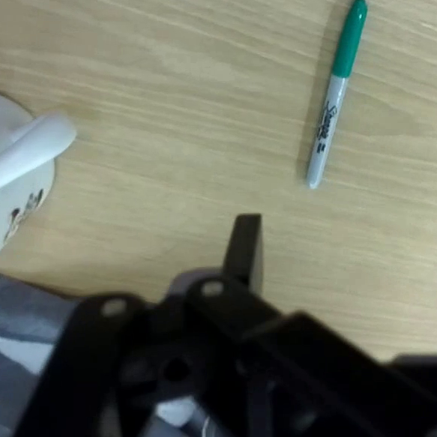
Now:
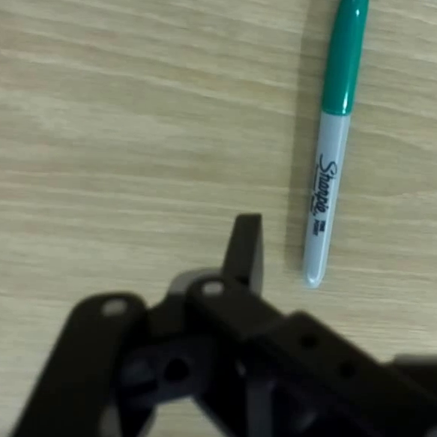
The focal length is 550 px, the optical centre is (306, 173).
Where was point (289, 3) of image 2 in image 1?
[320, 6]
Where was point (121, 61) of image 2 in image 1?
[215, 29]
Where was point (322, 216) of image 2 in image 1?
[324, 141]
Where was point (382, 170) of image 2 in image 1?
[364, 117]
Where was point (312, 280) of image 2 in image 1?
[311, 185]
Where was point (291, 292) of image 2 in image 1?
[297, 194]
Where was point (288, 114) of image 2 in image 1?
[310, 74]
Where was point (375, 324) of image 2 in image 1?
[349, 223]
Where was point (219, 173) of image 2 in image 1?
[263, 106]
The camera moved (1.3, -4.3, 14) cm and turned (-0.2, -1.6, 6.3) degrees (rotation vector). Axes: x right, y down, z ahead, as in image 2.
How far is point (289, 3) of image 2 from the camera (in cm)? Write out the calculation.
Match in image 1: (320, 6)
Lens distortion: small
With the camera's turn undone = (320, 6) rotated by (0.2, 1.6, -6.3) degrees = (317, 2)
Parallax in x = 317 - 289 = 28 px
Pixels from centre = 317 - 306 = 11 px
Depth = (focal length * move right - pixels from centre * move ahead) / parallax = (550 * 1.3 - 11 * 14) / 28 = (715 - 154) / 28 = 561 / 28 = 20.0 cm
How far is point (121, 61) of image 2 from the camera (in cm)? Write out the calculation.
Match in image 1: (215, 29)
Lens distortion: small
With the camera's turn undone = (215, 29) rotated by (0.2, 1.6, -6.3) degrees = (215, 38)
Parallax in x = 215 - 121 = 94 px
Pixels from centre = 215 - 306 = -91 px
Depth = (focal length * move right - pixels from centre * move ahead) / parallax = (550 * 1.3 - (-91) * 14) / 94 = (715 - (-1274)) / 94 = 1989 / 94 = 21.2 cm
